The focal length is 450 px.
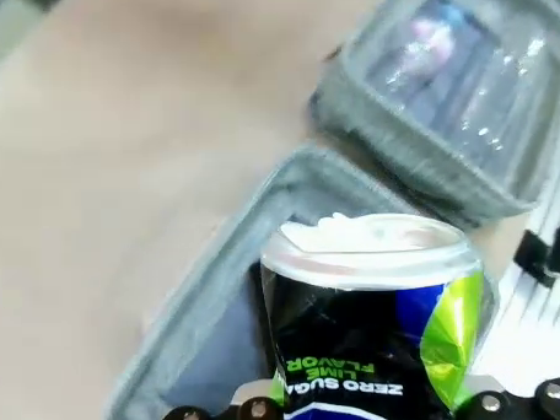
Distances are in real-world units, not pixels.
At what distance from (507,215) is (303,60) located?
26.1 centimetres

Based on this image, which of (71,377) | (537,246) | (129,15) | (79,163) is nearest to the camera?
(71,377)

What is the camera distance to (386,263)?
98 millimetres

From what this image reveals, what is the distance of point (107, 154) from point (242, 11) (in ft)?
0.716

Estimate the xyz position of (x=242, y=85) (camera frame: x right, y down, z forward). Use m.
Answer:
(-0.038, -0.129, 0.448)

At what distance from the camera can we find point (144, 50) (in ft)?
1.468

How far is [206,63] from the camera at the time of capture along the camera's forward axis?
1.477 ft

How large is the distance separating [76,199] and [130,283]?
0.100 m

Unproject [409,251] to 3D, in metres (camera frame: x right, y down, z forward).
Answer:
(0.030, 0.009, 0.101)

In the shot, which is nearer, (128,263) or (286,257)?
(286,257)

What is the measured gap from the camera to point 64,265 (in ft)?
1.281

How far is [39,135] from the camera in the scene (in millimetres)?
416

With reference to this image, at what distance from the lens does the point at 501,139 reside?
1.472ft

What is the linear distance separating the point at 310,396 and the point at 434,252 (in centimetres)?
4.5

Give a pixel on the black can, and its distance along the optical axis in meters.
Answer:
[370,327], 0.096 meters

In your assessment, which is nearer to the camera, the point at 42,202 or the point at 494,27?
the point at 42,202

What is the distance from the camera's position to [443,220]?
0.437 m

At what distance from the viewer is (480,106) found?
0.459m
